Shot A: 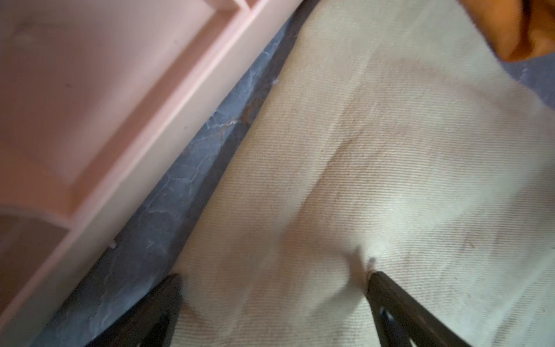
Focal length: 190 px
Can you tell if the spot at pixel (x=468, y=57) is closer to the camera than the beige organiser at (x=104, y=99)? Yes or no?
no

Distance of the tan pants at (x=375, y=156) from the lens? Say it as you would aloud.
four inches

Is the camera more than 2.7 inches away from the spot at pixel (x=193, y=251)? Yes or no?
yes

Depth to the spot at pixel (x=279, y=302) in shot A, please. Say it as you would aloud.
four inches

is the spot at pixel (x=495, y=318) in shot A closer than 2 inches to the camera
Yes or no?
no

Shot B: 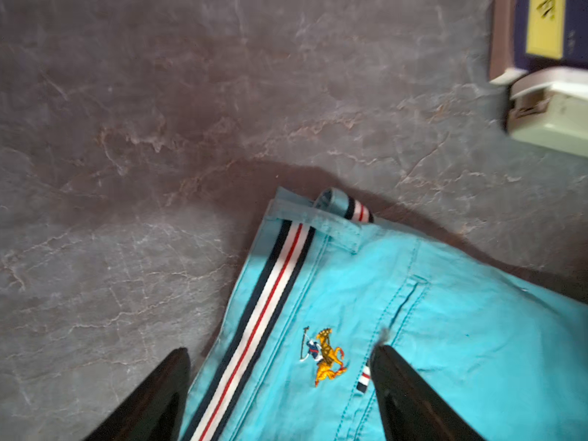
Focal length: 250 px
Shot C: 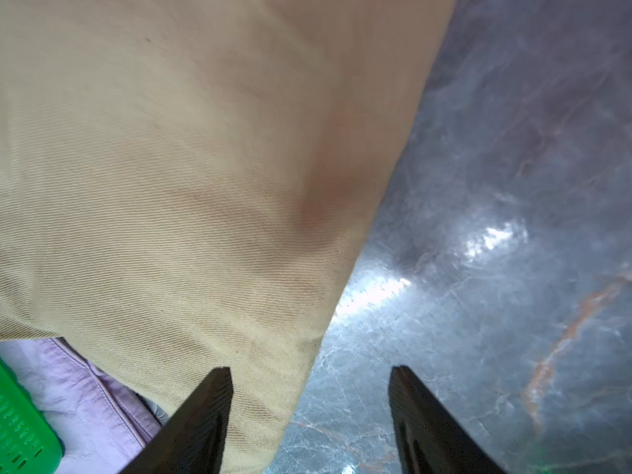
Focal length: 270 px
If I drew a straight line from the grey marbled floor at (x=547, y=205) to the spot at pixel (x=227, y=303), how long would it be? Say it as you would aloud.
six inches

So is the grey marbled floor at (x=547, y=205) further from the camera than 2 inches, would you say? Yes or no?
yes

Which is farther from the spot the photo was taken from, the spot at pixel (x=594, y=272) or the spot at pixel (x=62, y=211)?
the spot at pixel (x=62, y=211)

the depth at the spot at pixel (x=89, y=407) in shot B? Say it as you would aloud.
six inches

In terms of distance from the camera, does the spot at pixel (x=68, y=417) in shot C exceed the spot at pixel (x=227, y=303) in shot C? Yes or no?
yes

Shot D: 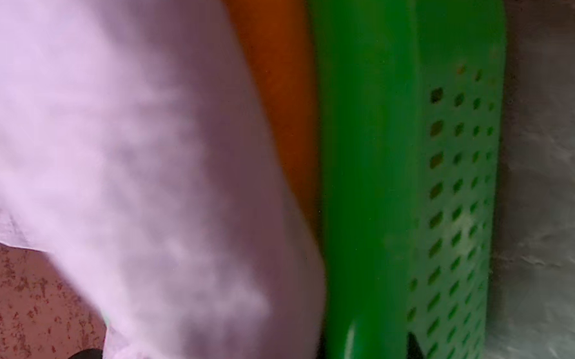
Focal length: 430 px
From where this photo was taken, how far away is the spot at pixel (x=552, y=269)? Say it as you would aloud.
seven inches

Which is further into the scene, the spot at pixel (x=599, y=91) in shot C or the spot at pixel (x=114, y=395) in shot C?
the spot at pixel (x=114, y=395) in shot C

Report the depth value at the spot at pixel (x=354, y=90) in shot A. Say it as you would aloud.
four inches

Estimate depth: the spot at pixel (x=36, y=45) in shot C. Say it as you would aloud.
five inches

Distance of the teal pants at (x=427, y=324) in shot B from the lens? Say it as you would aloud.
six inches

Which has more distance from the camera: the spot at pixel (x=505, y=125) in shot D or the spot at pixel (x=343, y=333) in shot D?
the spot at pixel (x=505, y=125) in shot D

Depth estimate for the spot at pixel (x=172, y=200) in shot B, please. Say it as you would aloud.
six inches

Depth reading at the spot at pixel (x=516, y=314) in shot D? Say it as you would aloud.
seven inches

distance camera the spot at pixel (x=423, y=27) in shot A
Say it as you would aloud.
four inches

